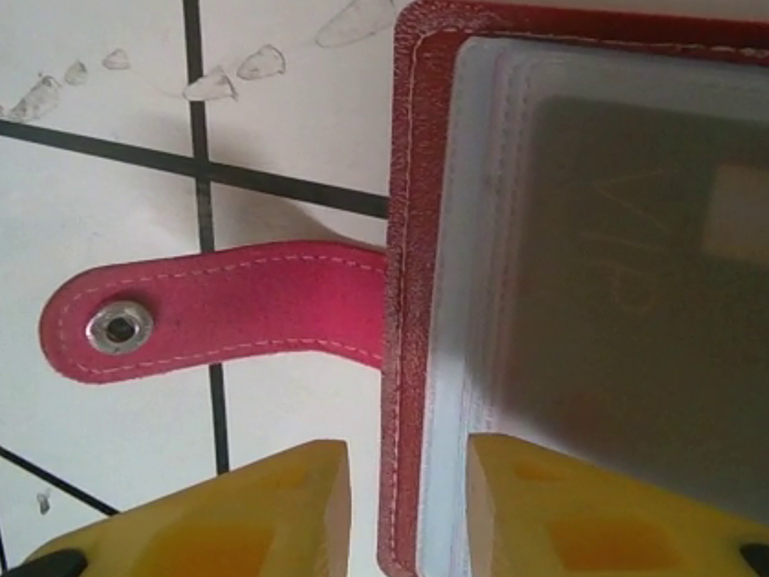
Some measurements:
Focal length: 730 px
Question: Were the wrist camera rolled upside down about its lens axis, would the grey credit card at pixel (722, 257) show up to the left or right of the metal snap?
Answer: left

Question: Which would a lidar pulse from the camera bounce back from sooner: the grey credit card at pixel (722, 257) or the metal snap?
Answer: the grey credit card

Question: As a diptych made by cutting this image in two, which panel omits the metal snap, left or right?
Answer: right

Question: If this scene were split into depth-ordered layers for compositing, would the layer for the grey credit card at pixel (722, 257) sit above the layer for the metal snap?
Answer: yes

